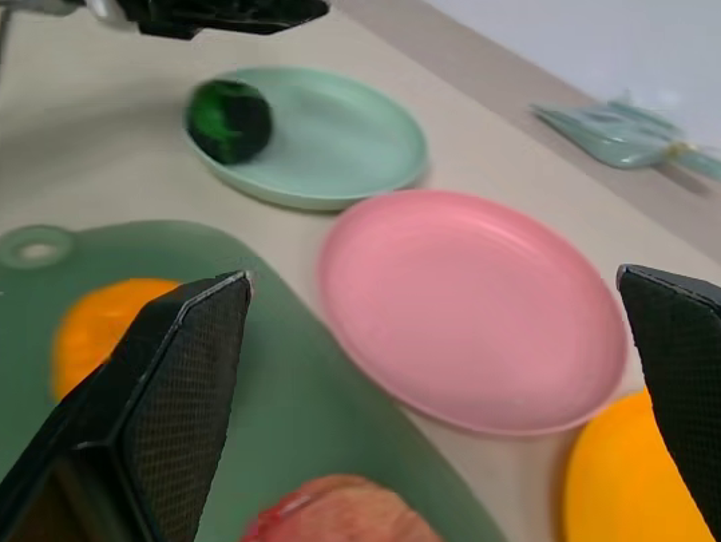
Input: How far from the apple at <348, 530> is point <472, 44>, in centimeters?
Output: Roughly 68.0 cm in a straight line.
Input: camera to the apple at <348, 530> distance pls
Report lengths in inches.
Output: That's 6.8 in.
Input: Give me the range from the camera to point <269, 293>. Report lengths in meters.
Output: Somewhere near 0.317 m.
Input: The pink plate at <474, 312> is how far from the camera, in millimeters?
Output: 341 mm, roughly.
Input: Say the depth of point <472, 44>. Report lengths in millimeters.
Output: Around 704 mm.
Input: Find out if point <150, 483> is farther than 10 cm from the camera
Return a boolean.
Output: false
